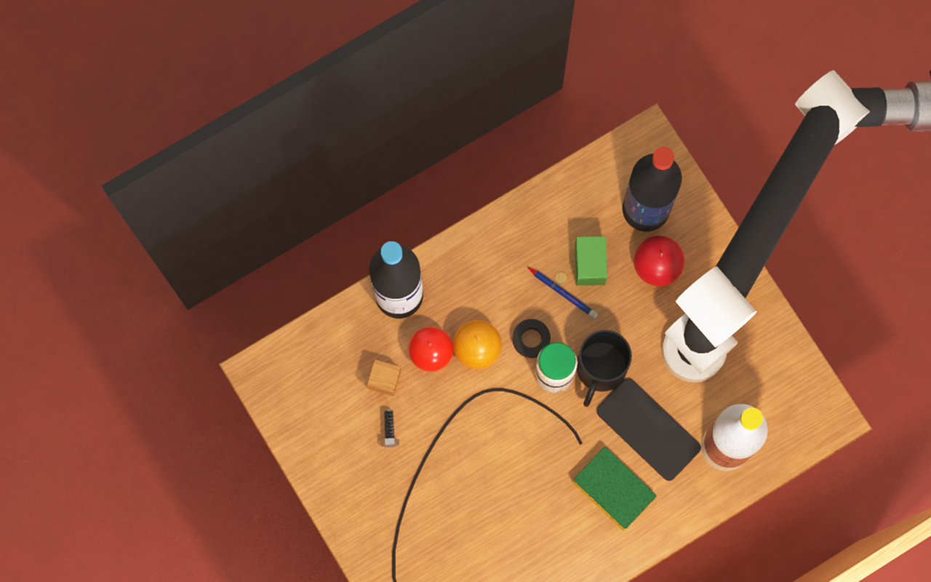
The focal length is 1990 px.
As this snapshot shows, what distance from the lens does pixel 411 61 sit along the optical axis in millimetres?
3172

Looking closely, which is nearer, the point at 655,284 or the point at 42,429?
the point at 655,284

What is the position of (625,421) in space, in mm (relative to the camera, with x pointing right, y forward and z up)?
(248, 3089, -202)

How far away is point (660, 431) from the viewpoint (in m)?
3.086

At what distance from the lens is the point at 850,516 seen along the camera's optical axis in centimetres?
367.5

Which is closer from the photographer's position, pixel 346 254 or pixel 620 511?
pixel 620 511

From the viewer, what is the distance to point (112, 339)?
3.750 m

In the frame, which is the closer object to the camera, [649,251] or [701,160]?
[649,251]

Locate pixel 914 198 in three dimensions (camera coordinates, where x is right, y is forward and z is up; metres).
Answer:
(0.856, 3.800, 0.177)

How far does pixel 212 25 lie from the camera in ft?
12.724

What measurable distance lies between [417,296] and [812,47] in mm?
1208

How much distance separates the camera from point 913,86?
2.933 meters

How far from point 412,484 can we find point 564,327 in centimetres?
34.3

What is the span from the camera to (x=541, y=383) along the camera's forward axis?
120.78 inches

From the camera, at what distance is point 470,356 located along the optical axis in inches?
120.34

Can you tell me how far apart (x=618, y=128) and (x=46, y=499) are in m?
1.304

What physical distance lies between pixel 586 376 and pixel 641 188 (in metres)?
0.300
